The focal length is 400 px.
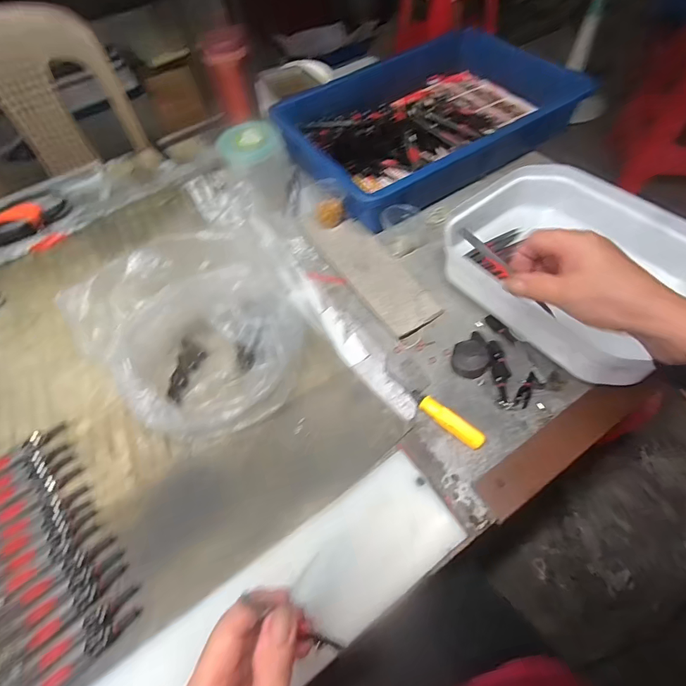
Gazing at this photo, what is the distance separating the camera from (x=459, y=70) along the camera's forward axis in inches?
30.24

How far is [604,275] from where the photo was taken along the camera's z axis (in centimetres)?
27.5

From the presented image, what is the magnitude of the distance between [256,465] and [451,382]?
0.224 metres

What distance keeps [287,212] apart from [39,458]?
0.428 m

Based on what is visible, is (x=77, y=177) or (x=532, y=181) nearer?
(x=532, y=181)

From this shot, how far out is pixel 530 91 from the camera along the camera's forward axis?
70.2cm

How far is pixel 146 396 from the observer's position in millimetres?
376

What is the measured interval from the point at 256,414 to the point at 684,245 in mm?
505

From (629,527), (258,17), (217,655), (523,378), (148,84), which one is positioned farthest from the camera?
(258,17)

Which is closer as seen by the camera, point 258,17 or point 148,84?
point 148,84

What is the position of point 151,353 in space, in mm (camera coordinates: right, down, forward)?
(-213, 12, 441)

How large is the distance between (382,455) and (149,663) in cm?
25.2

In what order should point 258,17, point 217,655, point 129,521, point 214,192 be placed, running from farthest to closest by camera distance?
point 258,17
point 214,192
point 129,521
point 217,655

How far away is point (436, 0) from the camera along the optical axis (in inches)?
67.79

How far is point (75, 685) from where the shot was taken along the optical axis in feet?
1.018

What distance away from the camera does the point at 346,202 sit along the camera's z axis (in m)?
0.557

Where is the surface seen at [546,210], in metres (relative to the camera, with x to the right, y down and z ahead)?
(0.265, -0.173, 0.516)

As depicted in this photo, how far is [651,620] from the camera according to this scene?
0.812 m

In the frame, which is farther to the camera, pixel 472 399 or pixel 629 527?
pixel 629 527

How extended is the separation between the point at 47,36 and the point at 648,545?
66.51 inches

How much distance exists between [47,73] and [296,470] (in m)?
1.048

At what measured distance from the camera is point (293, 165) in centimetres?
61.5

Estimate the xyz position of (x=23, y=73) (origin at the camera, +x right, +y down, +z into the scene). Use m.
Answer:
(-0.684, -0.577, 0.848)
